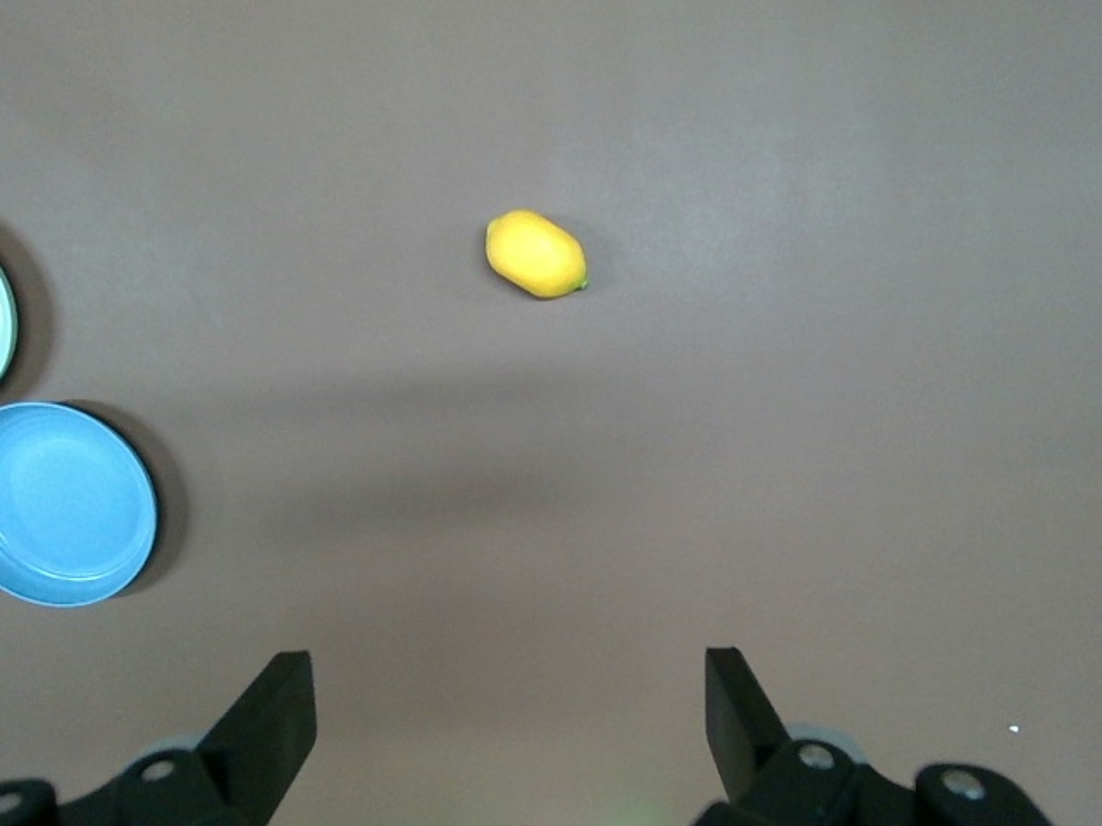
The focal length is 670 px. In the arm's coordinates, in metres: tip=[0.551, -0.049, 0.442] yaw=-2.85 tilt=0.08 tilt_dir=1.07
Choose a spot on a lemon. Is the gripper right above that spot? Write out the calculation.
Lemon: pixel (534, 253)
Where the gripper would land: (566, 397)
Error right in the image: about -0.021 m
Error up in the image: about 0.123 m
Image right, in the arm's axes = (cos(yaw), sin(yaw)) = (cos(-2.85), sin(-2.85)) = (-0.958, -0.287)
Image up, in the arm's axes = (-sin(yaw), cos(yaw)) = (0.287, -0.958)
Move = error right * image right + error up * image up = -0.021 * (-0.958, -0.287) + 0.123 * (0.287, -0.958) = (0.055, -0.112) m
Target = tip + move = (0.551, -0.049) + (0.055, -0.112) = (0.606, -0.161) m
Distance to move = sqrt(0.055^2 + (-0.112)^2) = 0.125 m
Lined up (within 0.02 m)? 0.125 >= 0.02, so no
